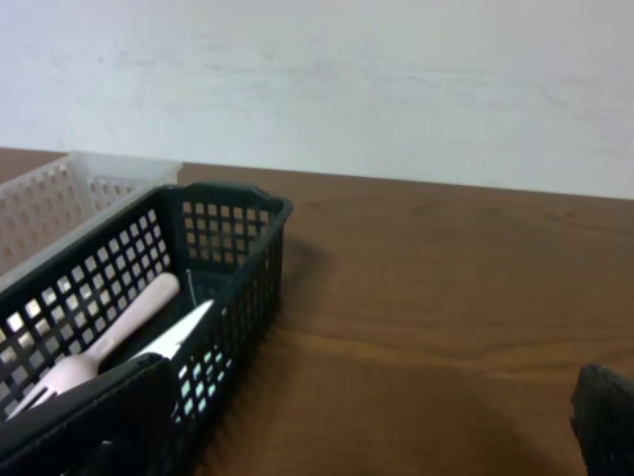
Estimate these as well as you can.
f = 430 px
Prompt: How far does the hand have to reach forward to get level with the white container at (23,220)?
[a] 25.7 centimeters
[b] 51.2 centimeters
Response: [a]

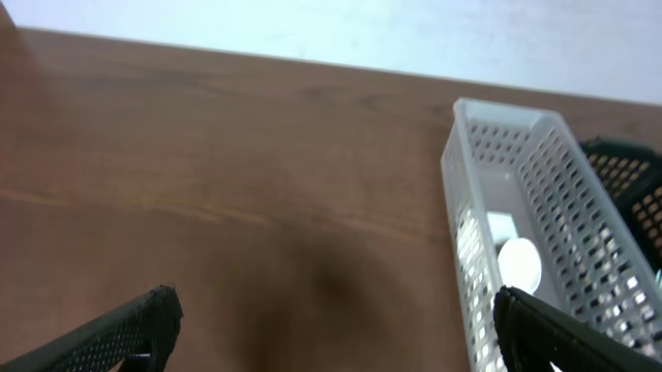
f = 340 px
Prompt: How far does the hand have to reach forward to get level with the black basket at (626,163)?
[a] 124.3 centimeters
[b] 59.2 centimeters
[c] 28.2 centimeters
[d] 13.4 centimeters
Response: [c]

